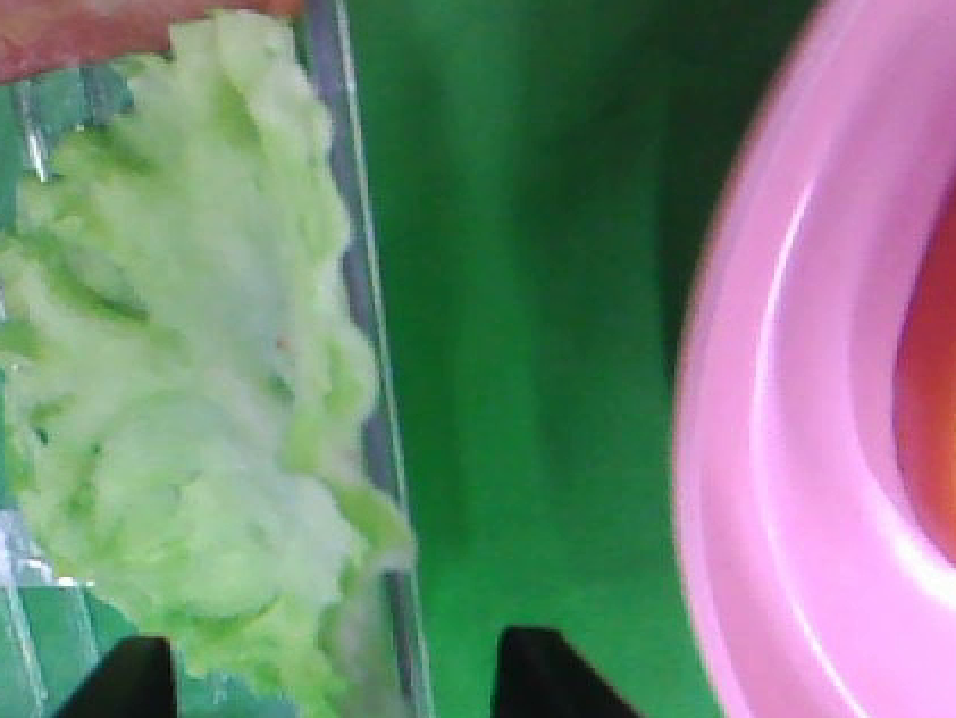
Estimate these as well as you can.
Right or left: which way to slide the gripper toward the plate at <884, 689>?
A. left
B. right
B
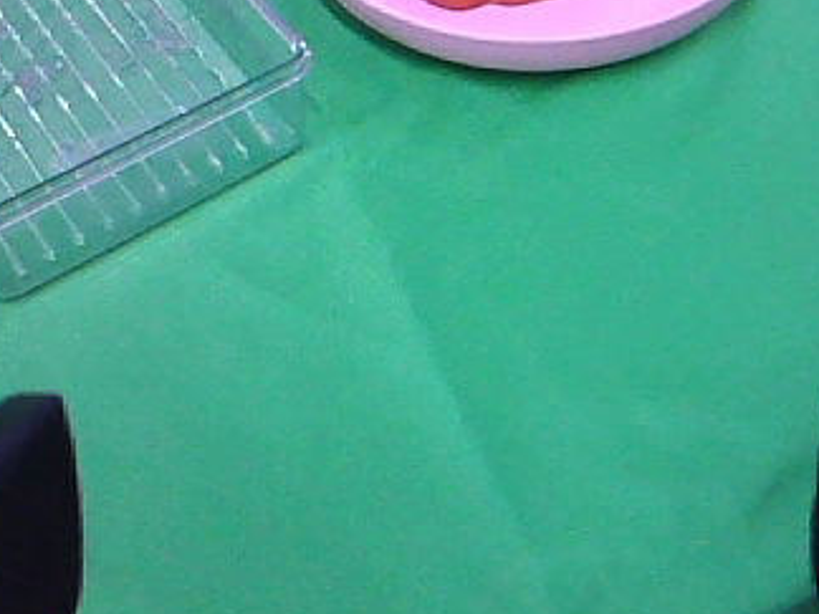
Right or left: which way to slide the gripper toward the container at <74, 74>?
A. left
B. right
A
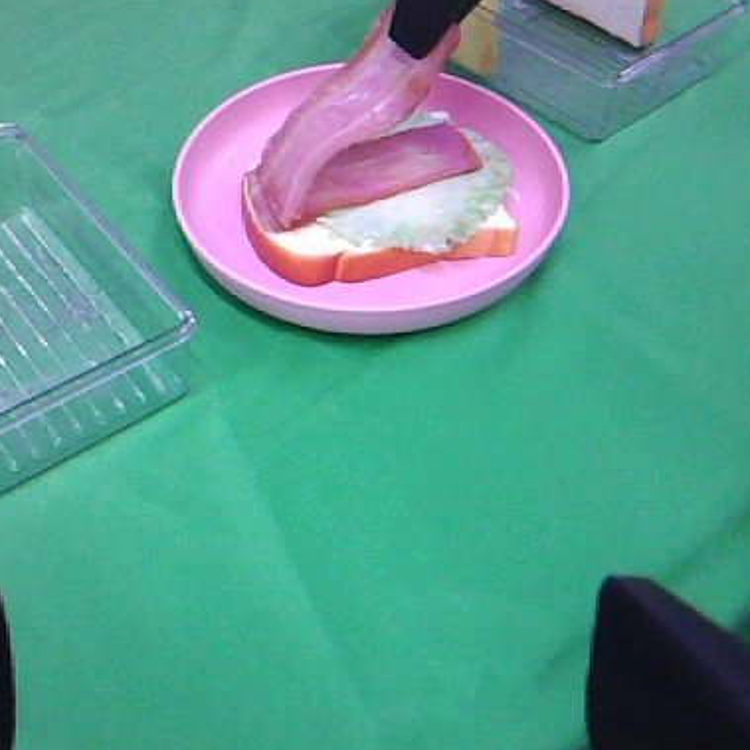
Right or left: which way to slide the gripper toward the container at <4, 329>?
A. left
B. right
A
